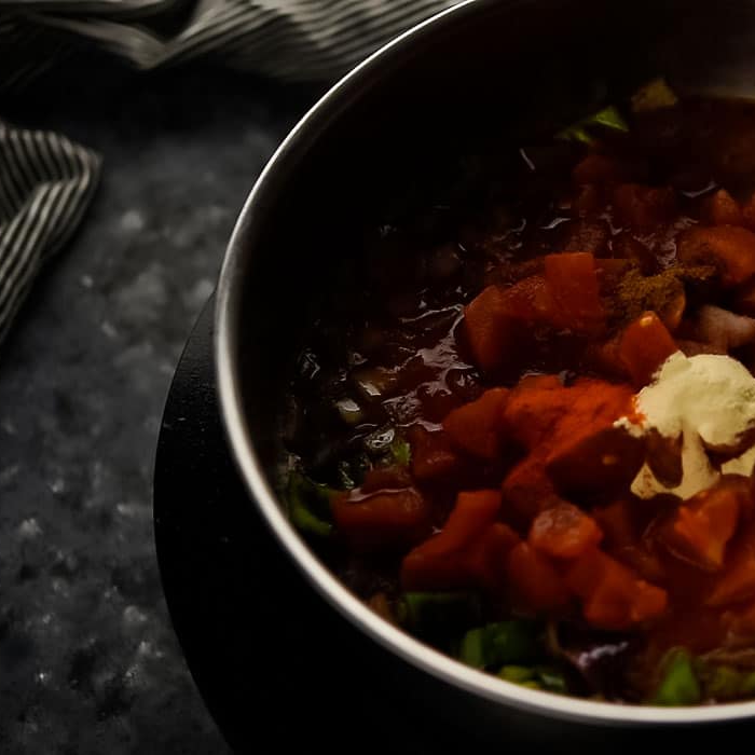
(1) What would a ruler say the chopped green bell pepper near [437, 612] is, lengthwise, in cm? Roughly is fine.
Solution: About 2 cm.
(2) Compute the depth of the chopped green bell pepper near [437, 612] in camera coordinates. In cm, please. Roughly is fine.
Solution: About 38 cm.
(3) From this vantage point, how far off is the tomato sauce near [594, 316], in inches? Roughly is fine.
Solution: About 17 in.
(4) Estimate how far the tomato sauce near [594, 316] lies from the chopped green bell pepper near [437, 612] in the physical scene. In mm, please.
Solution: About 85 mm.
